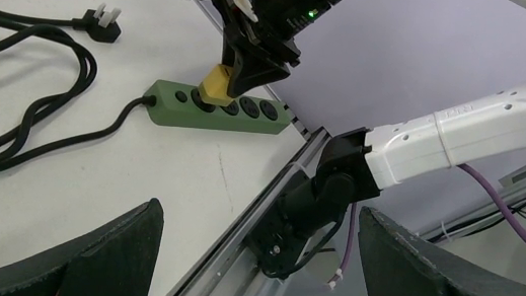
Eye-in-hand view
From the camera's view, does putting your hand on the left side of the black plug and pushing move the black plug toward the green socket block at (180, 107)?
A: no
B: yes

B

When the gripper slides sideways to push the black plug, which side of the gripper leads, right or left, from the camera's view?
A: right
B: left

B

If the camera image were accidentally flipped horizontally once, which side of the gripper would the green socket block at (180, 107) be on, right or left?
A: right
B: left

A

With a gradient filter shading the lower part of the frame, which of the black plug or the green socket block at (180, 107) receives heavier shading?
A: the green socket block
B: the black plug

A

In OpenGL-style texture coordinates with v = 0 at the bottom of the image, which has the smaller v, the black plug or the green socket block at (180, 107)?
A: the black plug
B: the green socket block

B

